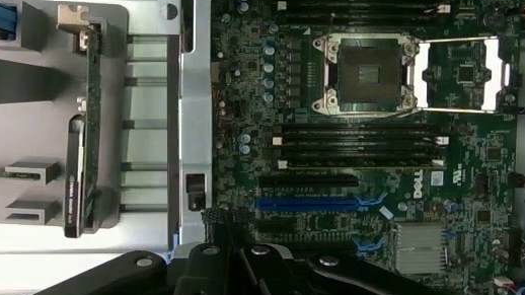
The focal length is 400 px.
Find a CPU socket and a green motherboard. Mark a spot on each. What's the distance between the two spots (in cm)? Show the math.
CPU socket: pixel (368, 67), depth ≈ 35.6 cm
Green motherboard: pixel (384, 176), depth ≈ 36.2 cm
Difference in the image plane ≈ 10.1 cm
Depth difference = 36.2 - 35.6 = 0.6 cm
Total distance = √(difference in the image plane² + depth difference²) = √(10.1² + 0.6²) = 10.1 cm
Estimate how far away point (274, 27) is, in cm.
34.5
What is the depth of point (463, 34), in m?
0.359
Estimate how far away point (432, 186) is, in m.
0.364
